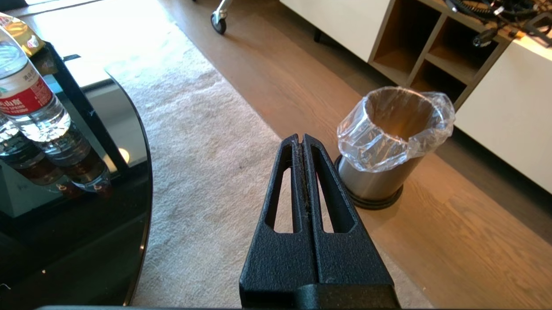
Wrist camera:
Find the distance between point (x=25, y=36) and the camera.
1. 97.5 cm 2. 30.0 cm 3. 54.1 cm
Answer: 3. 54.1 cm
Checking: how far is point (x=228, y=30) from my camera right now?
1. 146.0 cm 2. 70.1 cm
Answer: 1. 146.0 cm
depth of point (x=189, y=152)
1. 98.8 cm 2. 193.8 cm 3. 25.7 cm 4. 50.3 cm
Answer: 1. 98.8 cm
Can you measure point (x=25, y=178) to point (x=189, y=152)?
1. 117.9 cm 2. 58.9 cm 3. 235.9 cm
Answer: 2. 58.9 cm
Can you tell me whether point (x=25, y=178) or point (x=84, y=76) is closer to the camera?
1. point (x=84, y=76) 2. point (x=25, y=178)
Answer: 2. point (x=25, y=178)
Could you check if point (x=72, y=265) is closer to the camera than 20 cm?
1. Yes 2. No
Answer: 2. No
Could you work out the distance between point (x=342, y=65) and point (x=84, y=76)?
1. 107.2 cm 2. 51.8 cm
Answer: 1. 107.2 cm
